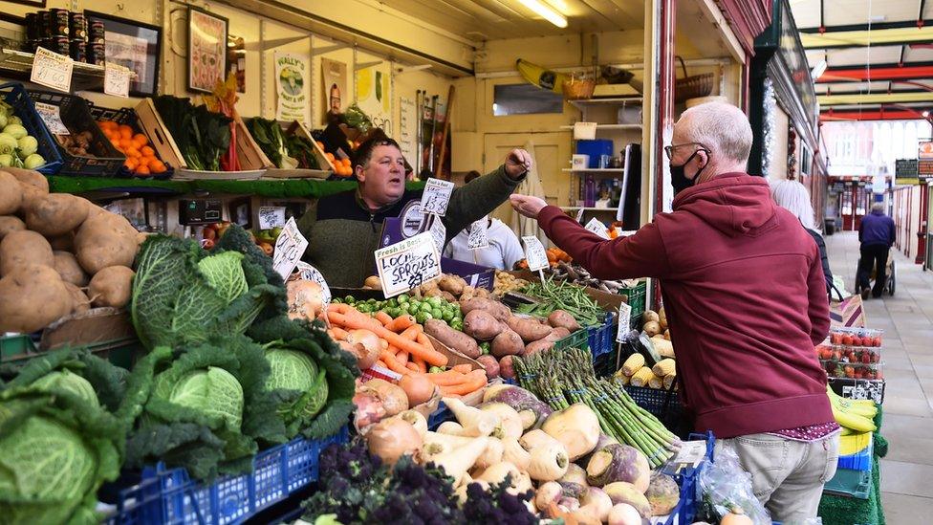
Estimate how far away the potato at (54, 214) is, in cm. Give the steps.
Endpoints: (24, 214), (89, 214)
True span: about 15.8 cm
Span in the image = 89 - 24 = 65 px
Focal length: about 770 px
Depth = focal length * true span / span in the image = 770 * 15.8 / 65 = 187.2 cm
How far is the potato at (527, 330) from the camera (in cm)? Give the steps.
Endpoints: (509, 318), (544, 337)
True span: about 17.9 cm
Span in the image = sqrt((544 - 509)^2 + (337 - 318)^2) = 40 px
Depth = focal length * true span / span in the image = 770 * 17.9 / 40 = 344.6 cm
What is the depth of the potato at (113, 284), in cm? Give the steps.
Endpoints: (87, 286), (132, 286)
True span: about 10.3 cm
Span in the image = 132 - 87 = 45 px
Depth = focal length * true span / span in the image = 770 * 10.3 / 45 = 176.2 cm
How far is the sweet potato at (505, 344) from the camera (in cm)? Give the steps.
Endpoints: (490, 343), (524, 343)
True span: about 14.6 cm
Span in the image = 524 - 490 = 34 px
Depth = focal length * true span / span in the image = 770 * 14.6 / 34 = 330.6 cm
